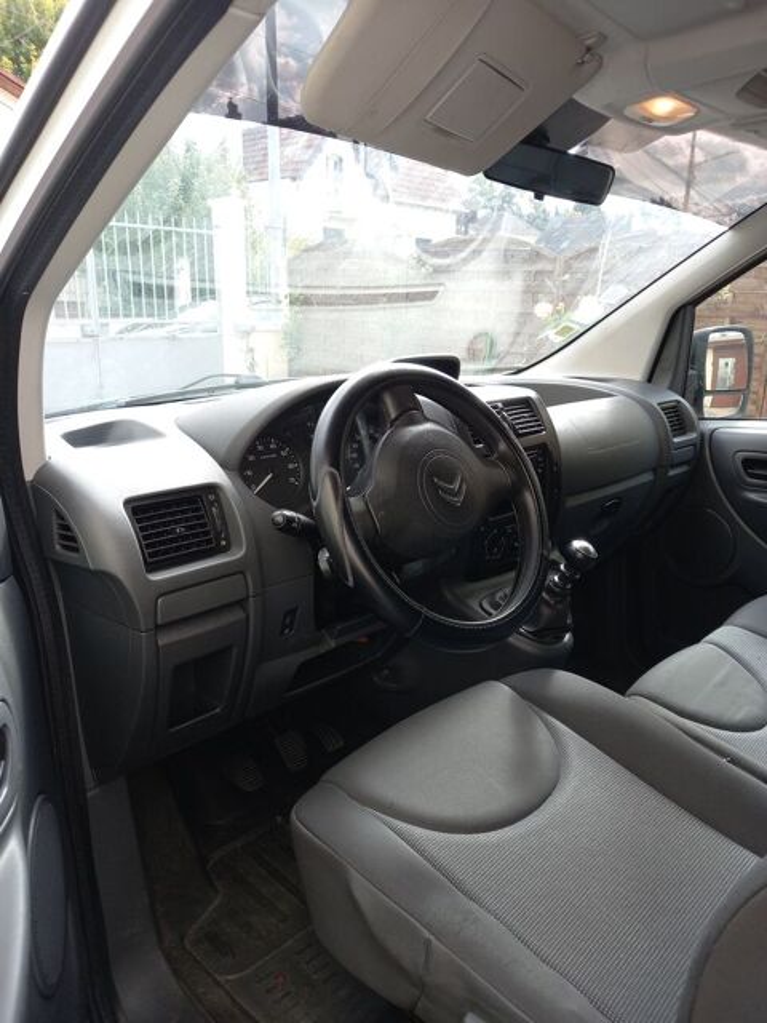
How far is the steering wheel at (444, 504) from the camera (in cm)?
97.4
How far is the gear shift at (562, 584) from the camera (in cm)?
123.4
